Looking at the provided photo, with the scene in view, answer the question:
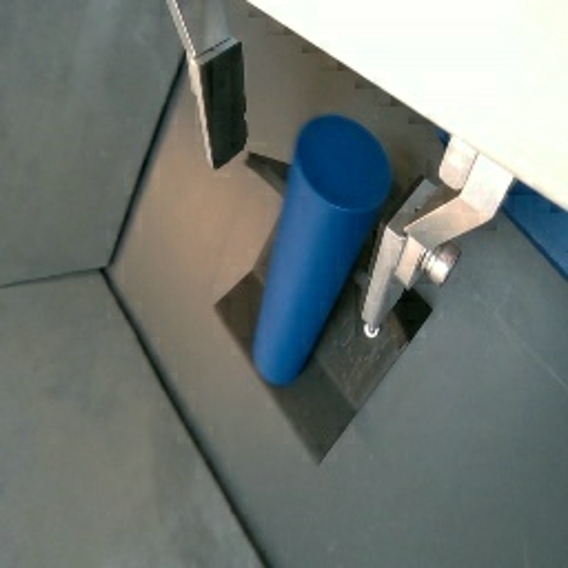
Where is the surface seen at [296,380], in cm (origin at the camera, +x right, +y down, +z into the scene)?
(1.4, 5.4, 25.9)

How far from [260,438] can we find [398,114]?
226 millimetres

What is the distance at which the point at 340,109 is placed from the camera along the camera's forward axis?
0.816 ft

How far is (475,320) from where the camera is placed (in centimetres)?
21.4

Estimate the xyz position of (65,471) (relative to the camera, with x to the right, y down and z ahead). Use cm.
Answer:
(-20.6, 13.7, 33.3)

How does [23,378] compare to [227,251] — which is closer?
[227,251]

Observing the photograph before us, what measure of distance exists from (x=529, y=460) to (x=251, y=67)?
285mm

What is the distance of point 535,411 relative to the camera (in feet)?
0.662

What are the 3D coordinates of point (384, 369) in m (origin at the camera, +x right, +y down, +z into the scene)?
(0.074, 0.044, 0.239)

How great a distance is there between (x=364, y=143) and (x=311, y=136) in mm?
23

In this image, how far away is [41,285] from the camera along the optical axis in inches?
15.93

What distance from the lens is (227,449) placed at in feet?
1.092

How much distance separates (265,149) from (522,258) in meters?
0.189

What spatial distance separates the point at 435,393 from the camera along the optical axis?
0.754 ft

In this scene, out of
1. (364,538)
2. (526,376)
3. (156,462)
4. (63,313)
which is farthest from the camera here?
(63,313)

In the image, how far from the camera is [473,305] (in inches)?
8.43

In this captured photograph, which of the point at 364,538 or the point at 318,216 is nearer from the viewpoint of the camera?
the point at 318,216

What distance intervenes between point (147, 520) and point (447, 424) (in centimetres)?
26.8

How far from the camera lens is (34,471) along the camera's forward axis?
0.333 meters

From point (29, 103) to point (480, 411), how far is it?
0.420 meters

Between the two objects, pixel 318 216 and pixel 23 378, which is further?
pixel 23 378

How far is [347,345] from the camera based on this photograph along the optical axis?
25.3 cm

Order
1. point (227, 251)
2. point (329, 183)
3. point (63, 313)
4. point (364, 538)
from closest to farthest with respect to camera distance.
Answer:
point (329, 183)
point (364, 538)
point (227, 251)
point (63, 313)
